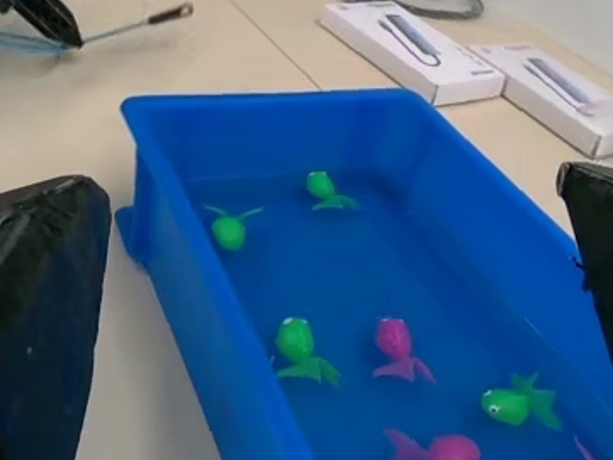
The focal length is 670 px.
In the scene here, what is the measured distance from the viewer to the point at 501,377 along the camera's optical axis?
333 millimetres

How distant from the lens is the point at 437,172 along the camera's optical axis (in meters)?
0.406

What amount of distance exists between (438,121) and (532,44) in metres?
0.455

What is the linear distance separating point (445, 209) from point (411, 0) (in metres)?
0.457

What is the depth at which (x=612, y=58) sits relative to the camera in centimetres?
76.9

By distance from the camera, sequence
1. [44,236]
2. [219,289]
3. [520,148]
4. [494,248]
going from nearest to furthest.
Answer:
[44,236] → [219,289] → [494,248] → [520,148]

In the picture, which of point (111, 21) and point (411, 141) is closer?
point (411, 141)

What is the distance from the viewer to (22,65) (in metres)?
0.492

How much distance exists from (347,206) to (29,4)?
265mm

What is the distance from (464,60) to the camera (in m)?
0.642

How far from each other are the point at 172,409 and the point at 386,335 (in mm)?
108

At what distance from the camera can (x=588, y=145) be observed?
23.13 inches

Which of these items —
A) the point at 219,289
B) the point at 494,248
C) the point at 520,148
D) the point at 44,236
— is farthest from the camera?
the point at 520,148

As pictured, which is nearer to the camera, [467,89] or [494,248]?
[494,248]

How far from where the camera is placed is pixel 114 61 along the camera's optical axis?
0.522 meters

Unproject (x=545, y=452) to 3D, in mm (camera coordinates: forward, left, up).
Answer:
(302, -107, -99)

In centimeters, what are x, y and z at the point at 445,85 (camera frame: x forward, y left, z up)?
(59.4, -12.6, 13.1)

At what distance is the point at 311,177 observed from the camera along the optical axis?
0.402 metres

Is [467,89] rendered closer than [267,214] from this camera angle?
No

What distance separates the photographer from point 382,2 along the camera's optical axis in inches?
28.57

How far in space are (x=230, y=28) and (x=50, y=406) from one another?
602mm

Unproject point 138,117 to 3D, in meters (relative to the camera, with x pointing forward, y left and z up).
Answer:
(0.327, 0.084, 0.056)

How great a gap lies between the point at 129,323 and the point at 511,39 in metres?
0.634
